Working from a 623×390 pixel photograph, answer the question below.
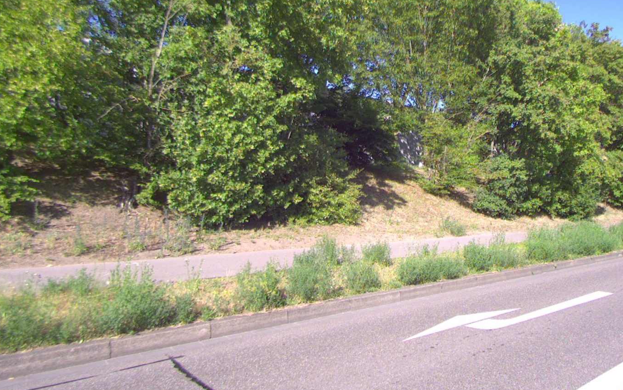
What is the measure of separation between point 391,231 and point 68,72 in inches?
342

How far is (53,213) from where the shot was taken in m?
9.80

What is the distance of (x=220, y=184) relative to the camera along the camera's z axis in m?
10.4

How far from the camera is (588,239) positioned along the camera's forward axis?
35.3 ft

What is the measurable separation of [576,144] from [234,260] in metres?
15.4

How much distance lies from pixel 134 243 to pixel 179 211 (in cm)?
216

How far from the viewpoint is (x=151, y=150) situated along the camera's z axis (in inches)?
429

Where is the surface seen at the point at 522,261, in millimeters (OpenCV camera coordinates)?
(4445, 1361, 9208)

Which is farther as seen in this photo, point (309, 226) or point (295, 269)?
point (309, 226)

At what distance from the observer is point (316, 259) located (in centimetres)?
718

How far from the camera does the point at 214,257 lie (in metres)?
8.94

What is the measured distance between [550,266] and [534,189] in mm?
10017

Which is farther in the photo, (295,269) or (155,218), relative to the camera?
(155,218)

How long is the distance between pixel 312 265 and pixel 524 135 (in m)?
13.3

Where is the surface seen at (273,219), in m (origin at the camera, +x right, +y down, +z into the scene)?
(-0.99, 0.62, 12.20)

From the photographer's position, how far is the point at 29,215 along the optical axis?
375 inches

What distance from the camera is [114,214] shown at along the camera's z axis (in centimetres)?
1029

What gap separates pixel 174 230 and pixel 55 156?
2.95 m

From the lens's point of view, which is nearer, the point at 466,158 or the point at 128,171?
the point at 128,171

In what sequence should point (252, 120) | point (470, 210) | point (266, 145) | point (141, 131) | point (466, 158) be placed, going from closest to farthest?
1. point (252, 120)
2. point (266, 145)
3. point (141, 131)
4. point (470, 210)
5. point (466, 158)

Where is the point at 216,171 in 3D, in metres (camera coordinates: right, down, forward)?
(-2.01, -0.49, 10.00)

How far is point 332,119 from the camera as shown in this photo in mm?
16681

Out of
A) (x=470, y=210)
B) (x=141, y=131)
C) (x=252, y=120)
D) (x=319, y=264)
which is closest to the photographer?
(x=319, y=264)
